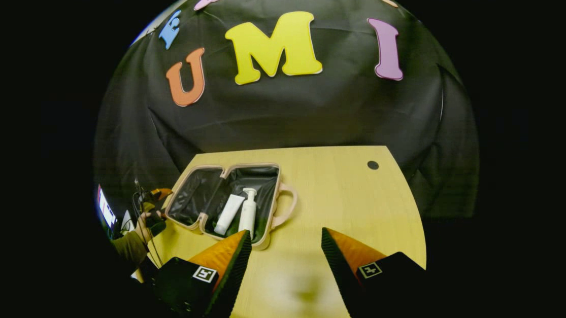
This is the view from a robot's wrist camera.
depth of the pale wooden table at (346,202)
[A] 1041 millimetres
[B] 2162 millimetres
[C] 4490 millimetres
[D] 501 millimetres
D
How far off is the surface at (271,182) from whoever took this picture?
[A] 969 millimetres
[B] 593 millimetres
B
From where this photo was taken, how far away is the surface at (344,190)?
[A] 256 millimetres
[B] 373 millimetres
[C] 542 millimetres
C
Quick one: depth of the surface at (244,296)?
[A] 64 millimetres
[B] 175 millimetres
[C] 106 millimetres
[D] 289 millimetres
D
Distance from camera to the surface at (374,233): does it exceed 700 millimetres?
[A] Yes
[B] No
B
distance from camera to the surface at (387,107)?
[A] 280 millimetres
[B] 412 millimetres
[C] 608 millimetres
C
